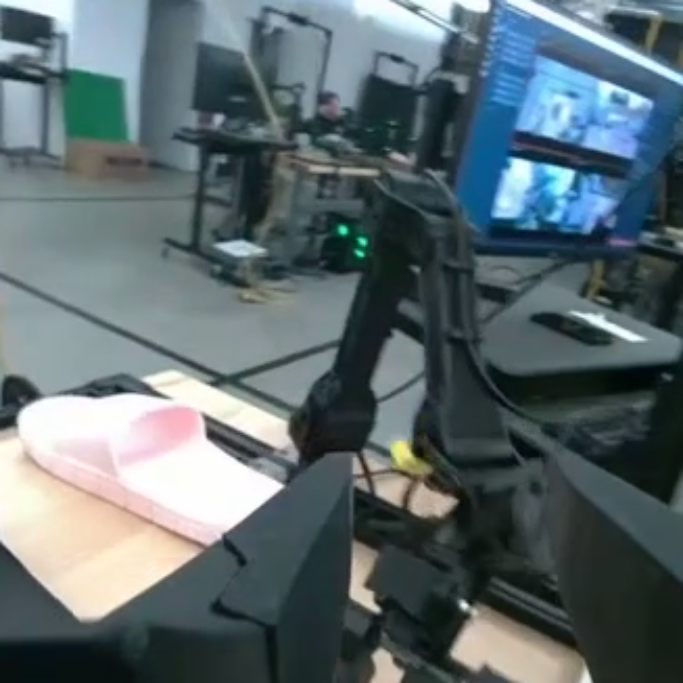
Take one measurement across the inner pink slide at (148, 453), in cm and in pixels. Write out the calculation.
Actual size ≈ 8.8 cm
Edges: (124, 506), (172, 402)
Size in pixels = sqrt((172 - 124)^2 + (506 - 402)^2) = 115 px
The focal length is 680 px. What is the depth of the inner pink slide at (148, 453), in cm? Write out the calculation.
Depth = focal length * actual size / size in pixels = 680 * 8.8 / 115 = 52.0 cm
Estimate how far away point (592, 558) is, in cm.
8.8
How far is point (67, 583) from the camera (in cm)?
42.6
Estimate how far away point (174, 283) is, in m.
4.238
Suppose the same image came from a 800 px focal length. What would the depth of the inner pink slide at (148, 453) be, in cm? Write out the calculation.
Depth = focal length * actual size / size in pixels = 800 * 8.8 / 115 = 61.2 cm
